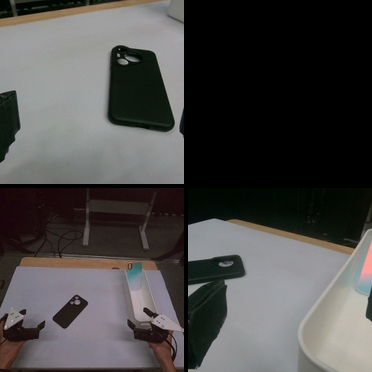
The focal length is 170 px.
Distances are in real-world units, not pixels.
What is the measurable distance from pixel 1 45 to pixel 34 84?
5.03 inches

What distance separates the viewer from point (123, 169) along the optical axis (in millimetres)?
159

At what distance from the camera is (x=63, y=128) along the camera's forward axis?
185 mm

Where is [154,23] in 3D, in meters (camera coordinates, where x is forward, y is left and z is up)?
(0.410, -0.151, 0.167)

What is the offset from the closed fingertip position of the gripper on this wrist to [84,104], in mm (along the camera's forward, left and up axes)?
(99, 14, -9)

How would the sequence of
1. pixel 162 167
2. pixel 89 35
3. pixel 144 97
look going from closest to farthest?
pixel 162 167 → pixel 144 97 → pixel 89 35

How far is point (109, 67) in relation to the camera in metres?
0.271

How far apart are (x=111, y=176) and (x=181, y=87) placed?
171 mm

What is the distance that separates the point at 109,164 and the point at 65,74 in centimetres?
14.3

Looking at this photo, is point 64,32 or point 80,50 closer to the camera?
point 80,50

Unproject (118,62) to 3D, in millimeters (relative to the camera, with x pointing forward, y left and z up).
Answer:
(268, -42, 47)

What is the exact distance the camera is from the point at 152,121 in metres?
0.191

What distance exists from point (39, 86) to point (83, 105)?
70 millimetres

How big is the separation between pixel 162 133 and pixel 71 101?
0.114 m

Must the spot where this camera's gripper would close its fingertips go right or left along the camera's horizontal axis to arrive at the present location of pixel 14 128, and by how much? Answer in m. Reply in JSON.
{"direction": "left", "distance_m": 0.045}

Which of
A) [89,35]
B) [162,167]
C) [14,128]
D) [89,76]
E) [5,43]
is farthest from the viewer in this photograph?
[89,35]

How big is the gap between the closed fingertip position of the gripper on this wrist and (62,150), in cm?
8.3

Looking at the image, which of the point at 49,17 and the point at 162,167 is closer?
the point at 162,167

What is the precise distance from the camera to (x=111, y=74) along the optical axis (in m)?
0.244

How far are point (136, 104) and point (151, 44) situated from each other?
181 millimetres

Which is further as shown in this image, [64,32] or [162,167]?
[64,32]

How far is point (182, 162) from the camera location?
0.169 meters

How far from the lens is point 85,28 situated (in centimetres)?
36.4

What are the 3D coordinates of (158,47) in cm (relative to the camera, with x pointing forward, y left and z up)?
(32.9, -12.9, 8.7)

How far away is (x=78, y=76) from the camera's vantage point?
24.9cm

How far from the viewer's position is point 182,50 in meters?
0.327

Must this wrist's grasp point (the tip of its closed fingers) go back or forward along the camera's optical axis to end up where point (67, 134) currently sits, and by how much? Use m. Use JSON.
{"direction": "forward", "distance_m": 0.067}
